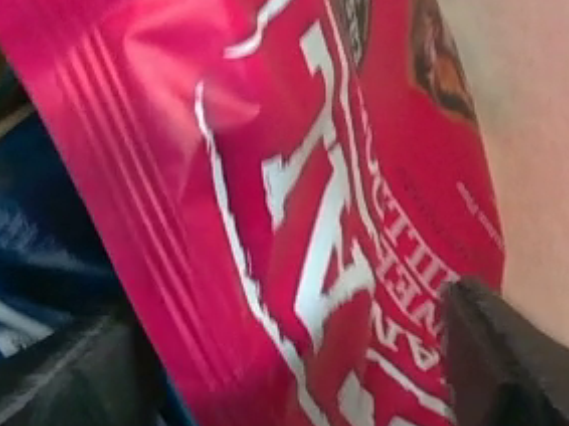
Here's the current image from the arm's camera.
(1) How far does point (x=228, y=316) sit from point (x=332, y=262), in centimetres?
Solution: About 2.5 cm.
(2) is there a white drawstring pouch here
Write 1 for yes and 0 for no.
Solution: 0
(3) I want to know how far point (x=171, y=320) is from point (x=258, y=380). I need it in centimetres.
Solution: Straight line: 1.6 cm.
